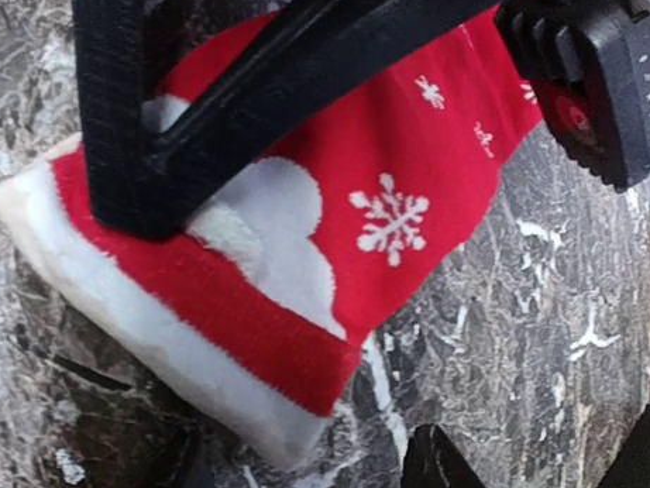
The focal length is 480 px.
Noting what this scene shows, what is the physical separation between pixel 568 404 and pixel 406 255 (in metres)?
0.14

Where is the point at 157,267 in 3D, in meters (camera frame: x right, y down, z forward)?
(-0.031, 0.004, 0.086)

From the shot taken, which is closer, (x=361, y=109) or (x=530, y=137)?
(x=361, y=109)

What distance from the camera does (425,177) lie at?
0.422ft

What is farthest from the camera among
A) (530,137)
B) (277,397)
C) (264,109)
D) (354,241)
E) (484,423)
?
(530,137)

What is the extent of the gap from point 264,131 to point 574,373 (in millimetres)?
198

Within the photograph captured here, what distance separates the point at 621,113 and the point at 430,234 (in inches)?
2.40

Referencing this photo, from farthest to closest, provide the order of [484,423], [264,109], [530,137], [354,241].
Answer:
[530,137] > [484,423] > [354,241] > [264,109]

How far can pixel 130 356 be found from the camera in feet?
0.30

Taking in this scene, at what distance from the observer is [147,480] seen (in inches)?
2.24

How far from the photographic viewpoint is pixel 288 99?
7.1cm

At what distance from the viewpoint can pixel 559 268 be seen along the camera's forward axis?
7.84 inches

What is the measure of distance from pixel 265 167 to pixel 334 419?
6.6cm

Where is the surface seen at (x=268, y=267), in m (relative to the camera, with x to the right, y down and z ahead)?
(-0.012, 0.005, 0.101)

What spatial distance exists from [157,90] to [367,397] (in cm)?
9.4

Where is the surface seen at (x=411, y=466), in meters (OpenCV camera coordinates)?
(0.015, 0.038, 0.077)

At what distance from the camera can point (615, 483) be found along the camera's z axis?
21.9 centimetres

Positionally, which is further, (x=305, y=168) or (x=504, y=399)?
(x=504, y=399)

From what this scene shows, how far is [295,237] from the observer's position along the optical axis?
0.356ft

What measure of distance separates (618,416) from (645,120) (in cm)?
22.7

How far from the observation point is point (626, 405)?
0.821 feet

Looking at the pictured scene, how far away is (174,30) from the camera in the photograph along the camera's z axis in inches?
4.10

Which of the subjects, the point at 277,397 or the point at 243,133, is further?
the point at 277,397
